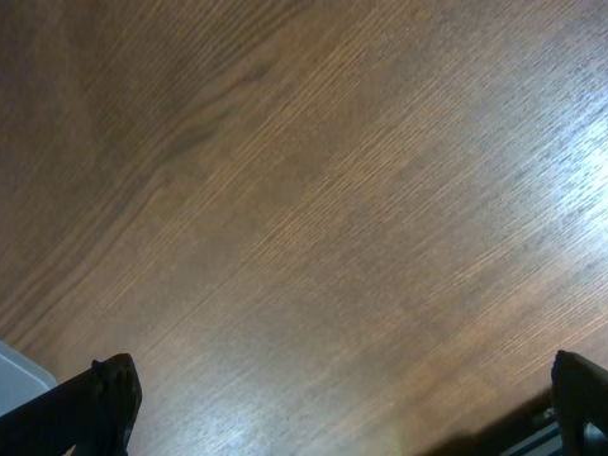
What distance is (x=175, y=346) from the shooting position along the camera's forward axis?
328 mm

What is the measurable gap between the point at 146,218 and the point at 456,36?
22.7 centimetres

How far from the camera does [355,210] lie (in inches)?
10.58

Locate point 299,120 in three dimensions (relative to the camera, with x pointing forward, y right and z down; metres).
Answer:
(0.252, -0.002, -0.065)

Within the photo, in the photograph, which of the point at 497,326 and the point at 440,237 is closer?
the point at 440,237

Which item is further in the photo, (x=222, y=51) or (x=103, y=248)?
(x=103, y=248)

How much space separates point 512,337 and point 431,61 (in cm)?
20.3

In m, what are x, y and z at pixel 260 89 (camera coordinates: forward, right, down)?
(0.247, -0.026, -0.083)

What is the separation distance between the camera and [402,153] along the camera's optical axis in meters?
0.251

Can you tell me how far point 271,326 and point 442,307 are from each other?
4.97 inches

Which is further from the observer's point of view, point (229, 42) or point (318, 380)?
point (318, 380)

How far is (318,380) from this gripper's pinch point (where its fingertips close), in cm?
24.7

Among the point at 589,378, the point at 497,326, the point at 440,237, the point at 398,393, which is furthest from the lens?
the point at 398,393

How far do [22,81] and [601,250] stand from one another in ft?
1.263

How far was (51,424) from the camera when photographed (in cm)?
7.1

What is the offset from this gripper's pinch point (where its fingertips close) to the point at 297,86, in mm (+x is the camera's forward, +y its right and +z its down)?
(149, -11, -118)

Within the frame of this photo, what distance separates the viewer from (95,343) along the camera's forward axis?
1.101ft

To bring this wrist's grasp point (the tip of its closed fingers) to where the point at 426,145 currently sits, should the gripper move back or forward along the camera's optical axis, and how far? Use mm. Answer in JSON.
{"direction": "forward", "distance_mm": 153}

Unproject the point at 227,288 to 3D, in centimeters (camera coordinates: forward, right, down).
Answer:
(30.3, -5.5, 4.4)

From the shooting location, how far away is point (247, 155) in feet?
0.864

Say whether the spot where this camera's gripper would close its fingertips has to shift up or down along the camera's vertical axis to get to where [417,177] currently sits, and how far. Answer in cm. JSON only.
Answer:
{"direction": "up", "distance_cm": 6.6}

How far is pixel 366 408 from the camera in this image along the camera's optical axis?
0.331 metres

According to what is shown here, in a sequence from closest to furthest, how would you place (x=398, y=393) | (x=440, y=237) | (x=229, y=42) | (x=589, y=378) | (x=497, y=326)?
1. (x=589, y=378)
2. (x=229, y=42)
3. (x=440, y=237)
4. (x=497, y=326)
5. (x=398, y=393)

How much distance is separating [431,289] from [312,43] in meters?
0.178

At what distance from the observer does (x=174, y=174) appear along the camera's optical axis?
0.274m

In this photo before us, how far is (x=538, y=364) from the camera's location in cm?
29.7

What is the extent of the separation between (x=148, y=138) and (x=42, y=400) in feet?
0.715
